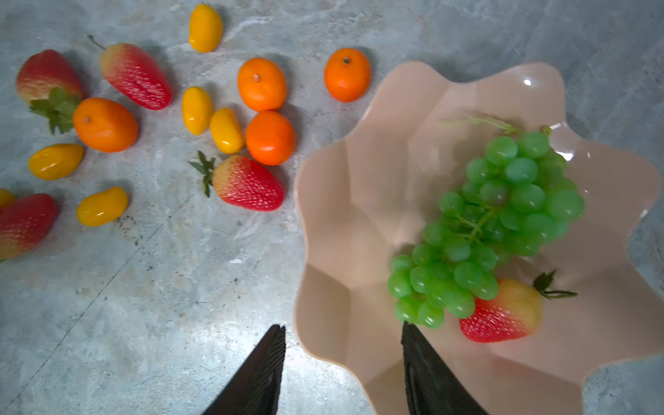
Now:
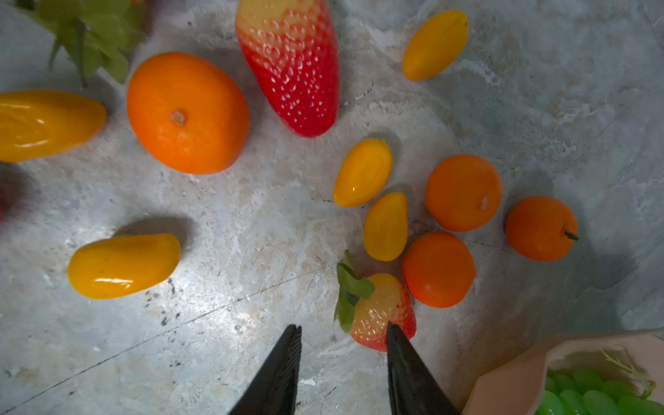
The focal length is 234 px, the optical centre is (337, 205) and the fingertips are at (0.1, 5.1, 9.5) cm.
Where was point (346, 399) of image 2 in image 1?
[272, 269]
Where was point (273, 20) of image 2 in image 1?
[115, 67]
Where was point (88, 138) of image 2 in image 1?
[80, 162]
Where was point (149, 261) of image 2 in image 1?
[108, 199]
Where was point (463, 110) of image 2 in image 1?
[255, 47]
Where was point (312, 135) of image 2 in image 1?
[160, 105]
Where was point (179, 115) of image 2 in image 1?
[86, 118]
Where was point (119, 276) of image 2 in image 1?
[98, 211]
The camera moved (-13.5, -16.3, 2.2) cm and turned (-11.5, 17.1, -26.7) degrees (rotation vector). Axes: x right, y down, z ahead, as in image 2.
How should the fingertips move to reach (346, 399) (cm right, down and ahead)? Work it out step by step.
In image 1: (272, 269)
Lens distortion: small
Without the rotation = (272, 269) rotated by (11.5, -17.1, 26.7) degrees = (177, 170)
Shift in y = 170 - 399 = -229 px
Pixels from centre = 170 - 205 = -35 px
Depth = (focal length · move down - pixels from centre · move ahead) / shift = (234 · (-16.3) - (-35) · 2.2) / (-229) = (-3814.2 - (-77)) / (-229) = -3737.2 / (-229) = 16.3 cm
Right of the camera ≈ 0.6 cm
Down from the camera ≈ 12.7 cm
From the fingertips = (right, down, depth) - fingertips = (0.6, 12.7, 16.3) - (0.1, 5.1, 9.5) = (0.5, 7.6, 6.8) cm
Would the fingertips close on that exact spot? no
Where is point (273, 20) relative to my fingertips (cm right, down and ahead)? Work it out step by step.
In image 1: (115, 67)
Lens distortion: small
Without the rotation = (115, 67) rotated by (11.5, -17.1, 26.7) degrees = (14, -285)
Shift in y = -285 - 20 = -305 px
Pixels from centre = -285 - 205 = -490 px
Depth = (focal length · move down - pixels from centre · move ahead) / shift = (234 · (-16.3) - (-490) · 2.2) / (-305) = (-3814.2 - (-1078)) / (-305) = -2736.2 / (-305) = 9.0 cm
Right of the camera ≈ -2.5 cm
Down from the camera ≈ -6.6 cm
From the fingertips = (right, down, depth) - fingertips = (-2.5, -6.6, 9.0) - (0.1, 5.1, 9.5) = (-2.6, -11.7, -0.5) cm
Would the fingertips close on that exact spot? no
